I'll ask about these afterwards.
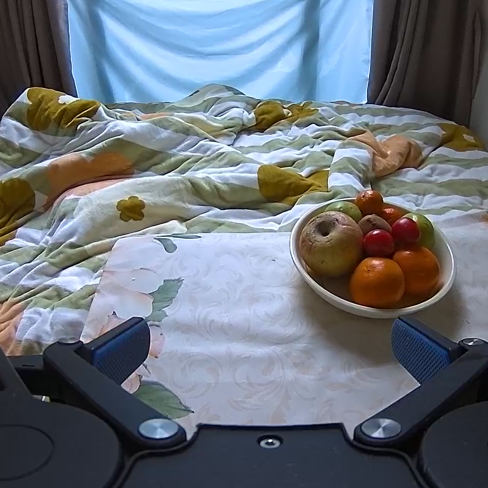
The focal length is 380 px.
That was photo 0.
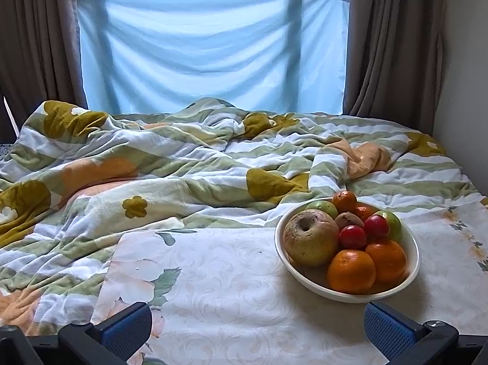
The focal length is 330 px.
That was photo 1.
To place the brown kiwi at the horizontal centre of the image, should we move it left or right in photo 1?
left

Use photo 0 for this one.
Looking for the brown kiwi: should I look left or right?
right

